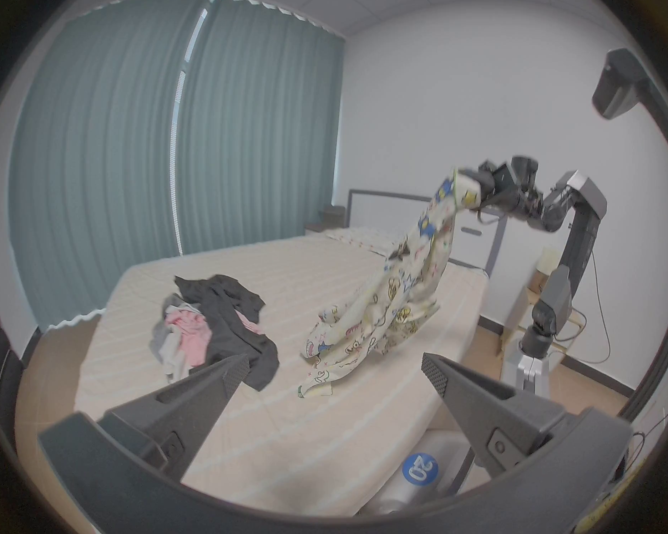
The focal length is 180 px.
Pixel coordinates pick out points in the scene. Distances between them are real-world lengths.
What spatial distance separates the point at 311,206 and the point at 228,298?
170.5cm

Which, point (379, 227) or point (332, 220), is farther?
point (332, 220)

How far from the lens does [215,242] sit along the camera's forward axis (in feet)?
4.738

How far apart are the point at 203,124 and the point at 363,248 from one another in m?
1.619

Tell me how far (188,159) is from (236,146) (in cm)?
41.4

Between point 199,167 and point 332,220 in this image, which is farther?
point 332,220

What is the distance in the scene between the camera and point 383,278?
1.104ft

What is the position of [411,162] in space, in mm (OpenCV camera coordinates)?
(651, -874, 1344)

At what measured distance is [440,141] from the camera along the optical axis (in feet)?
3.678

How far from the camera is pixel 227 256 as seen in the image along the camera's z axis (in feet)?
3.623

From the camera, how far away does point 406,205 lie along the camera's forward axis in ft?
4.785

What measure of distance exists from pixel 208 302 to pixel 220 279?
0.644ft

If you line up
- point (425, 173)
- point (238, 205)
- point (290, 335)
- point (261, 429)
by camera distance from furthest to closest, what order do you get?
point (238, 205), point (425, 173), point (290, 335), point (261, 429)

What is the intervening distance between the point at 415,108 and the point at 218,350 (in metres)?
1.959

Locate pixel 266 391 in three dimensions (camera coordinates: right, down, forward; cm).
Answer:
(-15.3, 28.1, 35.5)

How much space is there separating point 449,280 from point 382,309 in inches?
33.84

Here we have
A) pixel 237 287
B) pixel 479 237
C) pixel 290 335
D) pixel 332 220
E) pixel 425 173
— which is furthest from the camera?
pixel 332 220

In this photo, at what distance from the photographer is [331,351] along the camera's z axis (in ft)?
1.326

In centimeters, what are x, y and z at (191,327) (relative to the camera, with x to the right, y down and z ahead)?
(-36.3, 15.3, 38.5)

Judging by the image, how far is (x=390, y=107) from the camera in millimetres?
1316

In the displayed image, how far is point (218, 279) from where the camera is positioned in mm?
634

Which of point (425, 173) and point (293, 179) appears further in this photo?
point (293, 179)

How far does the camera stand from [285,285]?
821 millimetres
